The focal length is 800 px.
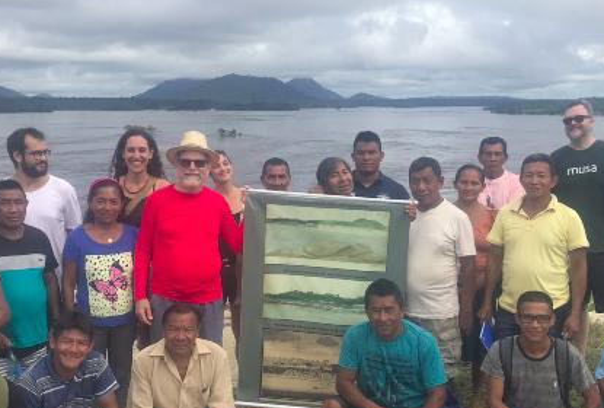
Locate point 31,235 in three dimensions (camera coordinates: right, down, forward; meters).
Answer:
(-1.73, 0.20, 5.14)

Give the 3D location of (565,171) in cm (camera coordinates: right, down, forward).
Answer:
(200, -25, 604)

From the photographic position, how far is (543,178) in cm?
530

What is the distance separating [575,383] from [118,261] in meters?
2.98

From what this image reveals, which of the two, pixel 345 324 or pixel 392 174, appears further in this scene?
pixel 392 174

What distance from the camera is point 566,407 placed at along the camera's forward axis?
4.90 meters

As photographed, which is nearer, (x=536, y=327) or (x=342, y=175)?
(x=536, y=327)

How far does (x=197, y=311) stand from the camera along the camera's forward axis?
4959 millimetres

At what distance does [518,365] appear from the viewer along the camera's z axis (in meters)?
4.86

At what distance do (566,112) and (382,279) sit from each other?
6.86 feet

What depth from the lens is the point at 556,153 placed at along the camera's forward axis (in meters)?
6.15

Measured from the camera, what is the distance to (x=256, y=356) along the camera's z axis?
5.73m

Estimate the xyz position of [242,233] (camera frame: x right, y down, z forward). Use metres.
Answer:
(-0.42, 0.21, 5.65)

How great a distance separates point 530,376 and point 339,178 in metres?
1.96

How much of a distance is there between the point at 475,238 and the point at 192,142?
2.21 meters

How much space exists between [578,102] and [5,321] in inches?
172

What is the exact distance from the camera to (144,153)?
577cm

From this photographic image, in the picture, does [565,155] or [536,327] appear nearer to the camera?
[536,327]

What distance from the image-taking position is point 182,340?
4.81 m

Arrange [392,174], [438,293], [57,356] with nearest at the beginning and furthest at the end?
[57,356] → [438,293] → [392,174]

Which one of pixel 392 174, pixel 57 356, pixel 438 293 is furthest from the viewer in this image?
pixel 392 174

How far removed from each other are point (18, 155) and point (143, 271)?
1.37m

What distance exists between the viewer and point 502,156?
21.5 feet
